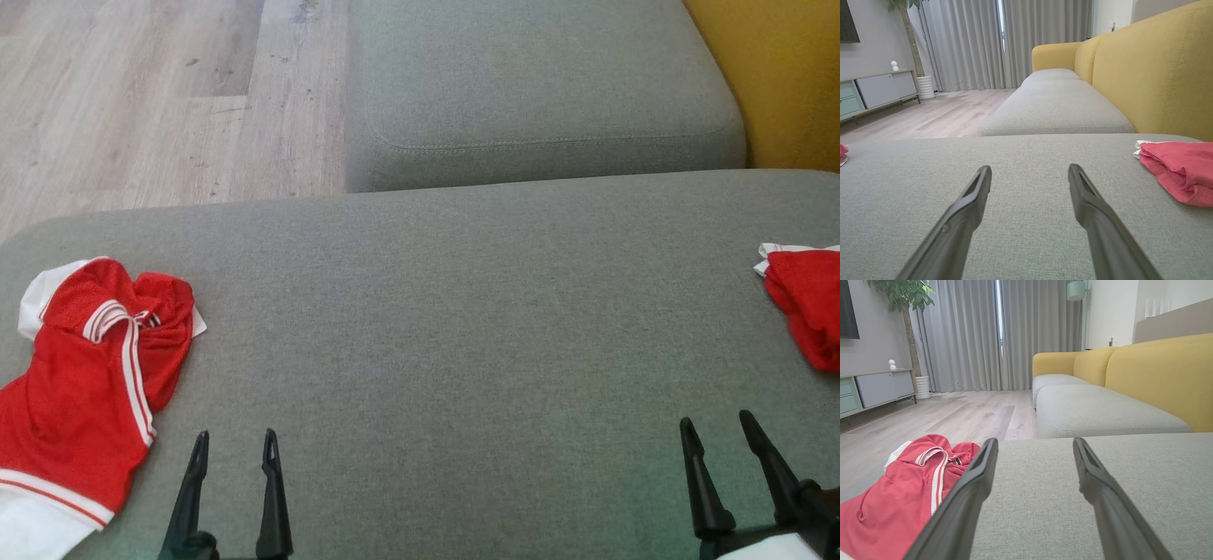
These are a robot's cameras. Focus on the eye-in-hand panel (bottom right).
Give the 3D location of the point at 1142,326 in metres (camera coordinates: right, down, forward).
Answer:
(1.007, -0.815, 1.612)

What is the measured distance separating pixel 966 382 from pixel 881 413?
1691 millimetres

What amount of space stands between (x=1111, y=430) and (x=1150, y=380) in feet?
1.876

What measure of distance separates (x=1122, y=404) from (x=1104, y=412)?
160 mm

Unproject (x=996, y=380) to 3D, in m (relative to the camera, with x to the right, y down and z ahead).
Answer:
(-0.589, -0.764, 3.792)

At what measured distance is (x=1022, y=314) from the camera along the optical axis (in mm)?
3472

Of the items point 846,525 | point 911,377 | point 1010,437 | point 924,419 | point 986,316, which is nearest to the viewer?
point 846,525

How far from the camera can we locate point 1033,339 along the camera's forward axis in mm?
3587

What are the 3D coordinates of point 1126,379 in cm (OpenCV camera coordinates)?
(69.3, -28.1, 129.2)

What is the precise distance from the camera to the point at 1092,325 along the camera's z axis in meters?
2.912

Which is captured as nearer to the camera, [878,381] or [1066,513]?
[1066,513]

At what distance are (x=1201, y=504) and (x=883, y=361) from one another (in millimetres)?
3398

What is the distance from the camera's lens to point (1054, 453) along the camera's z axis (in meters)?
0.402

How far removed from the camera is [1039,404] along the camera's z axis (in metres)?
1.301

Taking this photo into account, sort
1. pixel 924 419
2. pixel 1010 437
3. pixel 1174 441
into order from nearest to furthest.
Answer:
pixel 1174 441 < pixel 1010 437 < pixel 924 419

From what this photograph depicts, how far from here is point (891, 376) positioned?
2.318 m

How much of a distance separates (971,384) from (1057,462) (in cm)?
371.8

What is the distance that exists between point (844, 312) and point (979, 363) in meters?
1.986

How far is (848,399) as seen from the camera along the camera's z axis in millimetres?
1769

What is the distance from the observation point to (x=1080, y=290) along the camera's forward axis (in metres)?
2.851

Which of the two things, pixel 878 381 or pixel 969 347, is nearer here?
pixel 878 381

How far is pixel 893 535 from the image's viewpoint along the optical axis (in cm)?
21.9

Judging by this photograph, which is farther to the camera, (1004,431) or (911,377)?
(911,377)
